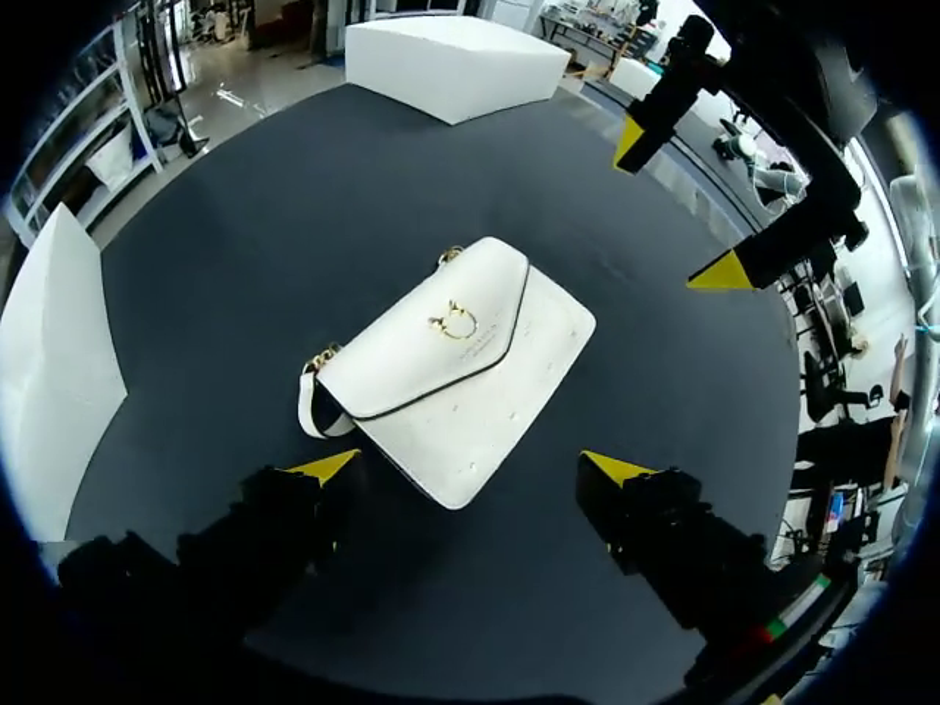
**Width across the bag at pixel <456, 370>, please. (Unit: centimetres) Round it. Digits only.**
13

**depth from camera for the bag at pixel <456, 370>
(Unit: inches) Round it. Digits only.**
8

